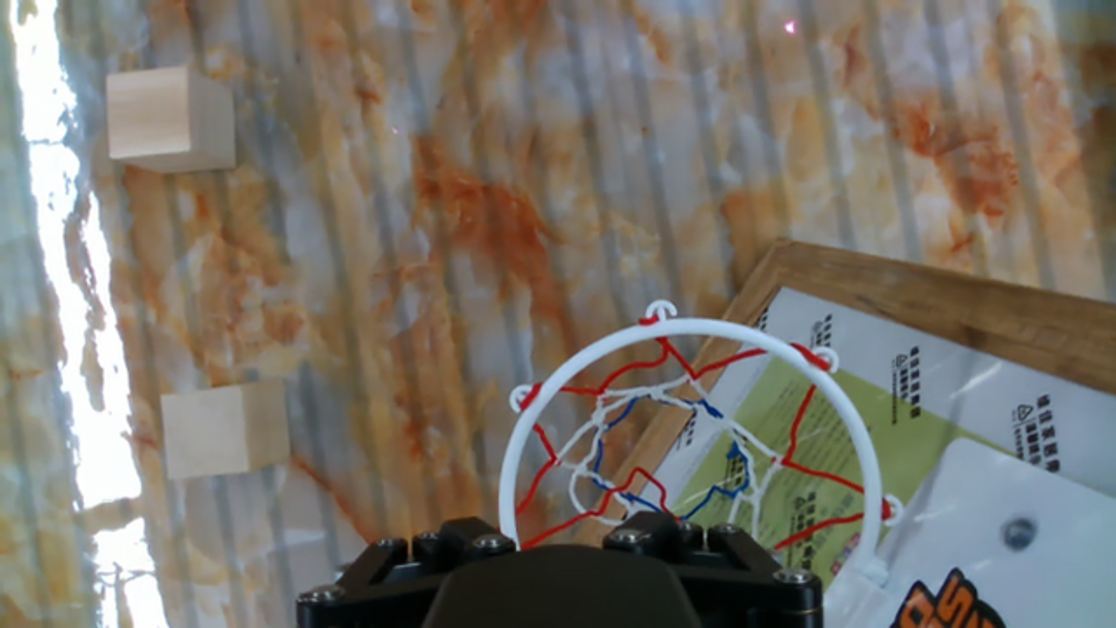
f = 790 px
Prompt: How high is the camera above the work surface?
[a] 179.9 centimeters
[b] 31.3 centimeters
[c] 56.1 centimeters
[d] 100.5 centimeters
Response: c

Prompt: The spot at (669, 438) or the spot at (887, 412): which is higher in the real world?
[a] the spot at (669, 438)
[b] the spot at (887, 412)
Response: b

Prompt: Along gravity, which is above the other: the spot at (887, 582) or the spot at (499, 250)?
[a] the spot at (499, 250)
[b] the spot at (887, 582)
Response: b

